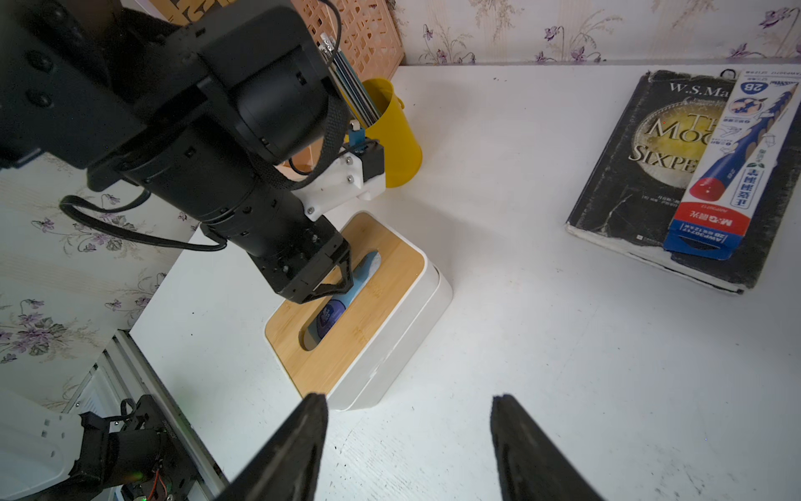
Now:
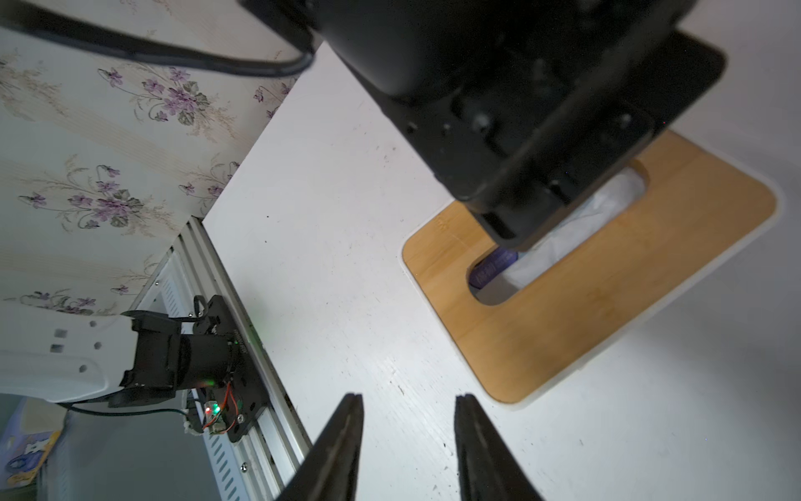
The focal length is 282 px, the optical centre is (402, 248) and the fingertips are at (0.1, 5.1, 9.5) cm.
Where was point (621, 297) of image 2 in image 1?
[366, 328]
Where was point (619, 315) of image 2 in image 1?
[365, 339]
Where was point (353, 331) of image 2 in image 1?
[267, 385]
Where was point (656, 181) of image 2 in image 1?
[384, 259]
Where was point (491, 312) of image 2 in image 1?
[310, 354]
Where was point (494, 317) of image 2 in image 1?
[311, 357]
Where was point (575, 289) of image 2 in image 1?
[347, 330]
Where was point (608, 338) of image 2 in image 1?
[361, 352]
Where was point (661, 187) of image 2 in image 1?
[385, 262]
